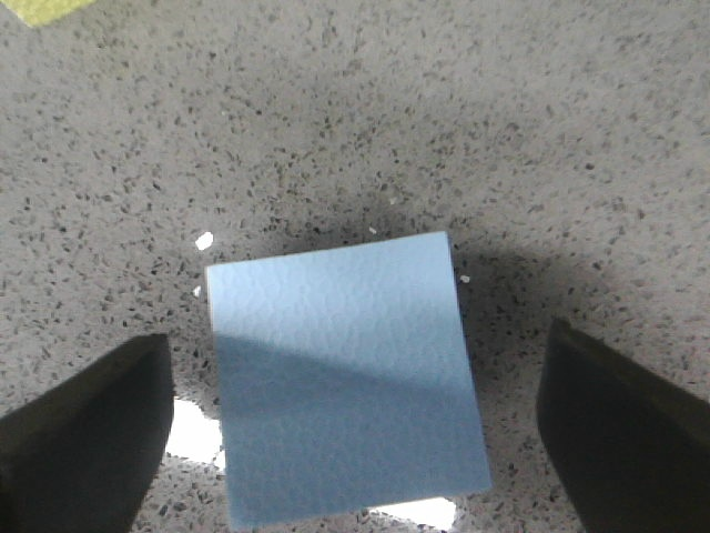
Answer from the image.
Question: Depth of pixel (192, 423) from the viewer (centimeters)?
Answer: ~18.3 centimeters

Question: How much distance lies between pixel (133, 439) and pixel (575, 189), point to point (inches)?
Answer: ~6.6 inches

